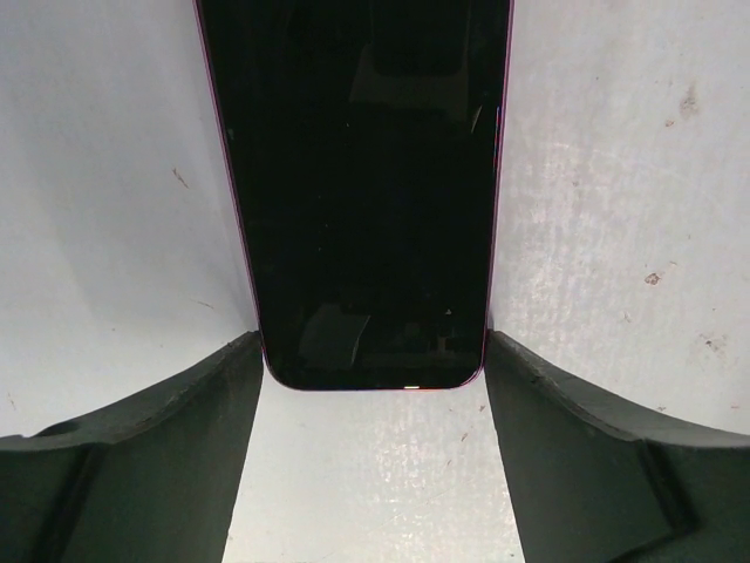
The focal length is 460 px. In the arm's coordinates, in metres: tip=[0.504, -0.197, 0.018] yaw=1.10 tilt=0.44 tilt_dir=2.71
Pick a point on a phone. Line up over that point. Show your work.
Phone: pixel (360, 106)
Where the gripper would land: (370, 337)
Error right in the picture: about -0.001 m
Error up in the picture: about 0.071 m
Picture right, in the arm's axes = (cos(yaw), sin(yaw)) = (cos(1.10), sin(1.10)) = (0.454, 0.891)
Picture up, in the arm's axes = (-sin(yaw), cos(yaw)) = (-0.891, 0.454)
Move = error right * picture right + error up * picture up = -0.001 * (0.454, 0.891) + 0.071 * (-0.891, 0.454) = (-0.064, 0.031) m
Target = tip + move = (0.504, -0.197) + (-0.064, 0.031) = (0.440, -0.166) m
Length of the move = sqrt((-0.064)^2 + 0.031^2) = 0.071 m
Lined up already (within 0.02 m)? 0.071 >= 0.02, so no
